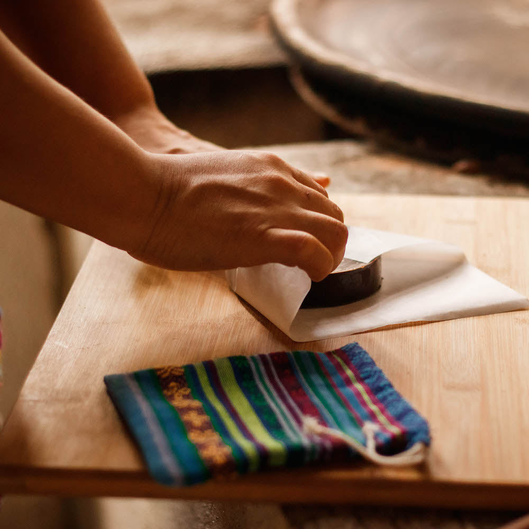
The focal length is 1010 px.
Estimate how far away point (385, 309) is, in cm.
57.9
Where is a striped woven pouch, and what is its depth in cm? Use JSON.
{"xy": [266, 415], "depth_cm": 48.5}
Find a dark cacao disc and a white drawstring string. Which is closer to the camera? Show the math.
Dark cacao disc: pixel (345, 284), depth ≈ 57.6 cm
White drawstring string: pixel (371, 445), depth ≈ 46.3 cm
Depths: 46.3 < 57.6
Answer: white drawstring string
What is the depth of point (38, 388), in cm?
51.6
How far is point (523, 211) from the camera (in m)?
0.702
